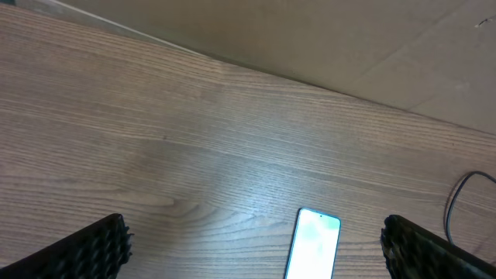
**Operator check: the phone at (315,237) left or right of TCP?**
right

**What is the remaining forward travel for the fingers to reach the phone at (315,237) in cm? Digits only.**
22.8

